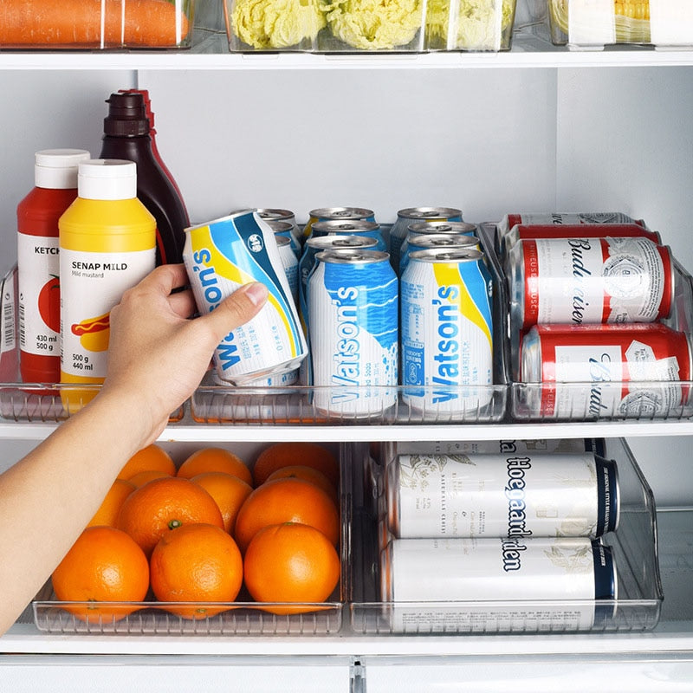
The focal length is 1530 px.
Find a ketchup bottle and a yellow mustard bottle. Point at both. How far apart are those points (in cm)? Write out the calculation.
Ketchup bottle: at (42, 262), depth ≈ 108.8 cm
Yellow mustard bottle: at (98, 268), depth ≈ 104.5 cm
Offset in the image plane ≈ 4.7 cm
Depth offset = 108.8 - 104.5 = 4.3 cm
Straight-line distance = √(offset in the image plane² + depth offset²) = √(4.7² + 4.3²) = 6.4 cm
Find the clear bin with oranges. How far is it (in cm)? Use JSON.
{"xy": [210, 547], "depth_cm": 111.5}
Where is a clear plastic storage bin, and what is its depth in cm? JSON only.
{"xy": [513, 610], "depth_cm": 112.3}
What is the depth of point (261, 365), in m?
1.042
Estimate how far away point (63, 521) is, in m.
0.917
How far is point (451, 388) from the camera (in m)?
1.070
